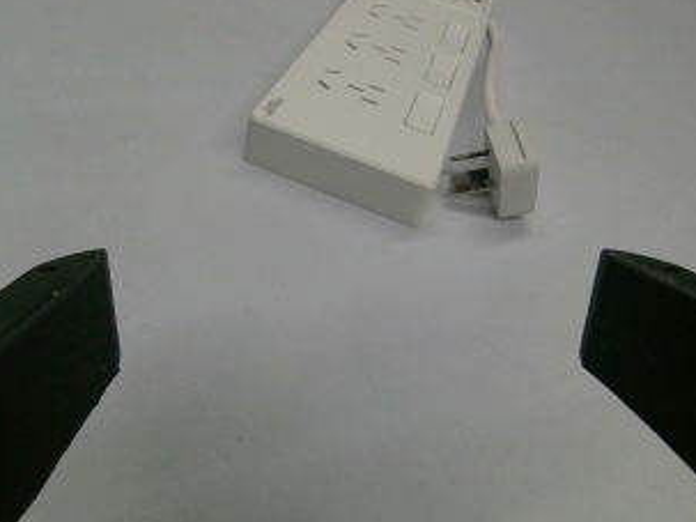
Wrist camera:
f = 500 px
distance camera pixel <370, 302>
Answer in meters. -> 0.196 m
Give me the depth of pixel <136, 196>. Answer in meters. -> 0.203 m
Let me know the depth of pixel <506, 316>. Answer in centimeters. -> 20.7 cm
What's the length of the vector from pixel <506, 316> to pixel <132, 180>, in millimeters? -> 167 mm
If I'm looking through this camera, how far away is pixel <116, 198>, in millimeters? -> 199 mm
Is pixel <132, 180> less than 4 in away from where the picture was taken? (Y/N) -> N
